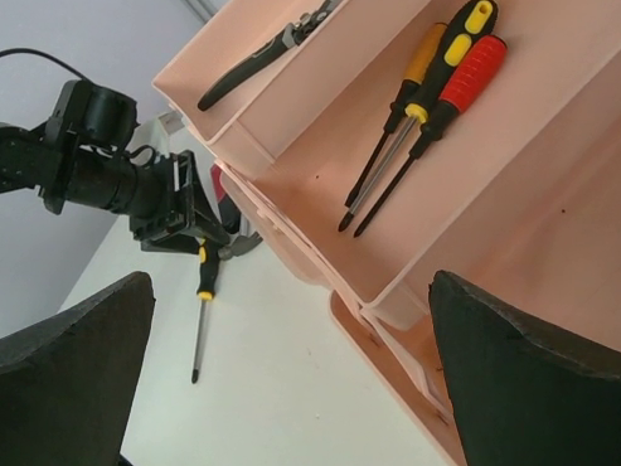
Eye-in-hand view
Query: What advance is still needed to bring the fingertips level with the toolbox at (x=500, y=202)?
(a) 9 centimeters
(b) 6 centimeters
Result: a
Query: how far away is the red-handled screwdriver at (x=484, y=59) from the camera in this shot
(a) 23 centimeters
(b) 33 centimeters
(c) 15 centimeters
Result: b
Query: Give the straight-line distance between the handle at (x=472, y=23) and the tool tip.
(a) 28 centimeters
(b) 15 centimeters
(c) 8 centimeters
Result: a
